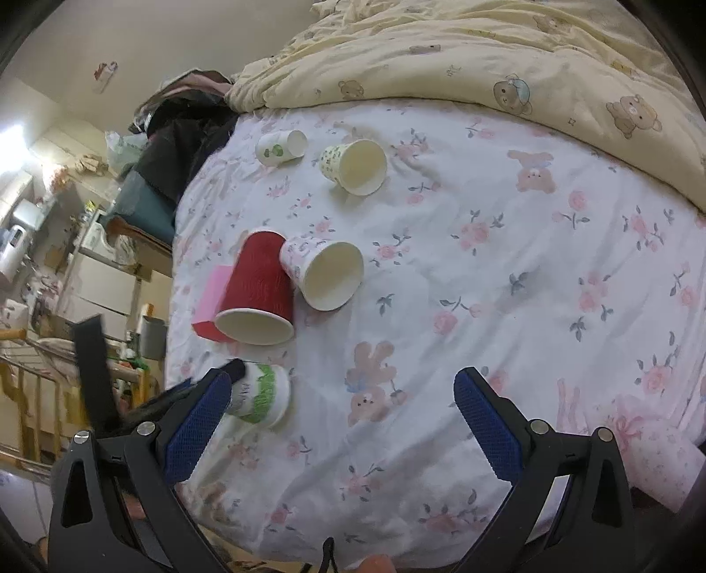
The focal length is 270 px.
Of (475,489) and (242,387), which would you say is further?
(242,387)

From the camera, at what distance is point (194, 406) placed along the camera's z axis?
79 mm

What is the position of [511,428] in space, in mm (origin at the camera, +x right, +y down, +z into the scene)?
(53, 42, 65)

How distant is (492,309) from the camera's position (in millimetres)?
195

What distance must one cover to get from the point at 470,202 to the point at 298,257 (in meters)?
0.178

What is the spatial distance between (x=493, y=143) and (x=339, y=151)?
182 millimetres

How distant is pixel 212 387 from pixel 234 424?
0.248 metres

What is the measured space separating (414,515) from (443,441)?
69 millimetres

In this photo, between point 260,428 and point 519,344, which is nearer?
point 519,344

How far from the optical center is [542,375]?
0.151 m

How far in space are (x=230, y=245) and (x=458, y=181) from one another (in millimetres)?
371

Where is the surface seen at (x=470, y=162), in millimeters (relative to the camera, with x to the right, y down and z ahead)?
(138, -141, 247)

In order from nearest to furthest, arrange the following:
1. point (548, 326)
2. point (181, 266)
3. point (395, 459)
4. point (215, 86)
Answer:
point (548, 326) → point (395, 459) → point (181, 266) → point (215, 86)

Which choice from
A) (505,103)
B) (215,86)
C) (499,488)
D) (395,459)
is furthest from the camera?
(215,86)

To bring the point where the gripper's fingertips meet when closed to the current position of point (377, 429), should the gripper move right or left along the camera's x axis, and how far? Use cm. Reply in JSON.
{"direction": "right", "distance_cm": 2.8}

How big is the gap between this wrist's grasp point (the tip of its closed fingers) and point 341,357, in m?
0.131

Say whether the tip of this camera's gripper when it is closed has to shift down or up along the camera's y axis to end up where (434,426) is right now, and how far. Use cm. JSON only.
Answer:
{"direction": "down", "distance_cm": 6.6}

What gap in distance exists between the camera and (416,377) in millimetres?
210

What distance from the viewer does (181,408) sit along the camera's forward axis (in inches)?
3.01

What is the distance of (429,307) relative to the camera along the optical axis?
23.0 cm

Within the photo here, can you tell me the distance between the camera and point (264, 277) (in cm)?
27.6

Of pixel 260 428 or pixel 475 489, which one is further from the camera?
pixel 260 428

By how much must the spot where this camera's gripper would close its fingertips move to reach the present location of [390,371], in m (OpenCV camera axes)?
(0.040, 0.030, 0.095)

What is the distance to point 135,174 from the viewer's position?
0.531m

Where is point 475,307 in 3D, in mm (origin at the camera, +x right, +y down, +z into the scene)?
(109, 12, 205)

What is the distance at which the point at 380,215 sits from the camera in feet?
0.994

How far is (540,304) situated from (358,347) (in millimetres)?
167
